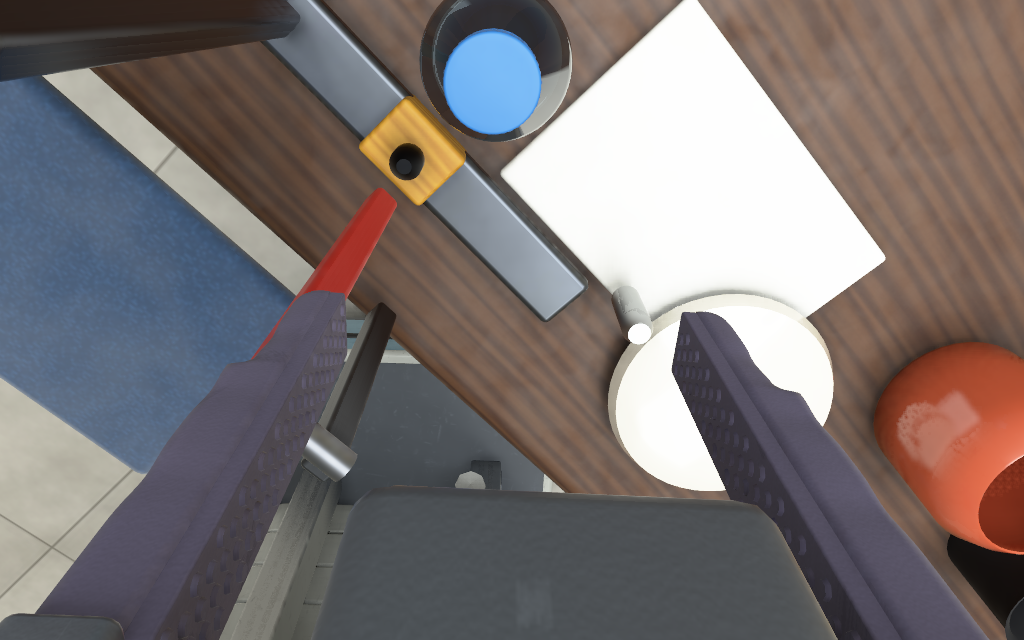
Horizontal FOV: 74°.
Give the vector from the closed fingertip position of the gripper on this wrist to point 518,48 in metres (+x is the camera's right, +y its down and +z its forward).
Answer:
(0.002, -0.094, 0.060)

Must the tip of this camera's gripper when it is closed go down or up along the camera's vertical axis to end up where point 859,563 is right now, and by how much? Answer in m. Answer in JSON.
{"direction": "down", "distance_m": 0.029}

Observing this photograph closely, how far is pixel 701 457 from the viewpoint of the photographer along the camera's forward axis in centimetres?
58.5

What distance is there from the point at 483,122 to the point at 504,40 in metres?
0.028

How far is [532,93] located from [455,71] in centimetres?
2.7

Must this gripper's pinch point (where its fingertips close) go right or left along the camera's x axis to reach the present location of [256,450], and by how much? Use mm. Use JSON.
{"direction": "left", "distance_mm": 40}

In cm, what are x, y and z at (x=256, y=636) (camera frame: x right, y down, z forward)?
(-33.9, 42.0, 90.6)

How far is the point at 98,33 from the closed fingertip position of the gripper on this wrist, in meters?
0.180

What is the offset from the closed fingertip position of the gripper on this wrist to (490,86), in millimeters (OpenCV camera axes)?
(-8, -83, 65)

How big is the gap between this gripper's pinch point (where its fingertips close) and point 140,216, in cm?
19.5

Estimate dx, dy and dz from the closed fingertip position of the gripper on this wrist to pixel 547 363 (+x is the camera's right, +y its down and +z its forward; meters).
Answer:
(0.030, 0.034, 0.417)

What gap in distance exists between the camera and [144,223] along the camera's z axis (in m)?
0.282

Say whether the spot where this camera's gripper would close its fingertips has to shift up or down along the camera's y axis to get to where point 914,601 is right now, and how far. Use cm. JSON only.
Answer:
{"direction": "down", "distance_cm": 3.2}

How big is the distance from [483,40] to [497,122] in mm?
27

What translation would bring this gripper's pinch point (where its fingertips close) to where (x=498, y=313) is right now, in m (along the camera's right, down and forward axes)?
(-0.011, -0.008, 0.397)

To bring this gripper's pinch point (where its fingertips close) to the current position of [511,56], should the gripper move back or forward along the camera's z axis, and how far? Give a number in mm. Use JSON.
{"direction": "forward", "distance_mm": 61}

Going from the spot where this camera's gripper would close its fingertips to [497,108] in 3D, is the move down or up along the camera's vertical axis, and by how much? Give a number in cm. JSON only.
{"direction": "up", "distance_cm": 7.6}

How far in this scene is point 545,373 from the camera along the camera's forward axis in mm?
590

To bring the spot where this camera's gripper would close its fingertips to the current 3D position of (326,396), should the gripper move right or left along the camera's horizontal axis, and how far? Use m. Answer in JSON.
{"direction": "left", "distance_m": 0.040}

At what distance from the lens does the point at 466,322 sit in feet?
1.868
